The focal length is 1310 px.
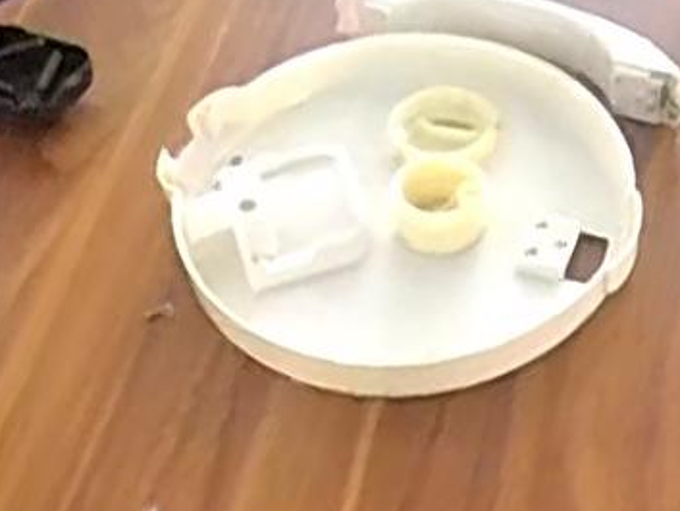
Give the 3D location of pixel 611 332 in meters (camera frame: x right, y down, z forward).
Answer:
(0.117, 0.033, 0.560)

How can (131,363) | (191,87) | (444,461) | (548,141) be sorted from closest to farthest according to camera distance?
(444,461) → (131,363) → (548,141) → (191,87)

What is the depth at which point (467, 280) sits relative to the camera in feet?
1.90

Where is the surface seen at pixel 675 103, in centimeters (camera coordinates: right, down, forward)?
(16.5, -7.5, 63.4)

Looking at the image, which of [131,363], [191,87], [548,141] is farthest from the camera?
[191,87]

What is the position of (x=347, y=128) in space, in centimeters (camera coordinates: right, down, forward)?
(0.4, -6.5, 66.8)

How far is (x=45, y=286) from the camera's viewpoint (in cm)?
61.3

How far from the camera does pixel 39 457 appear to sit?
54.4 centimetres

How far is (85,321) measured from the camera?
1.953 feet

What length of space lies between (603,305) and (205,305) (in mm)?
176

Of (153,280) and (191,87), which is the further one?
(191,87)

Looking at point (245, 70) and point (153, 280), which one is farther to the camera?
point (245, 70)

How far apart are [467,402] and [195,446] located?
0.11m

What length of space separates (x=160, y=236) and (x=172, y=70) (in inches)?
5.03

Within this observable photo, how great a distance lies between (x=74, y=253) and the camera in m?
0.63

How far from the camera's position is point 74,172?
0.68m

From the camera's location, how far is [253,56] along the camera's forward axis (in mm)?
710

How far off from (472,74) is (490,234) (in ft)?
0.36

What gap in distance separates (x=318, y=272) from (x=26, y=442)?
5.64 inches

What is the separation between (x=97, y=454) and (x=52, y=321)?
0.08 meters

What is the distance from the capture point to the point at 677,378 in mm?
545

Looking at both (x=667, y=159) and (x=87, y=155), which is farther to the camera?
(x=87, y=155)

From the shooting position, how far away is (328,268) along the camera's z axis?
1.937 feet
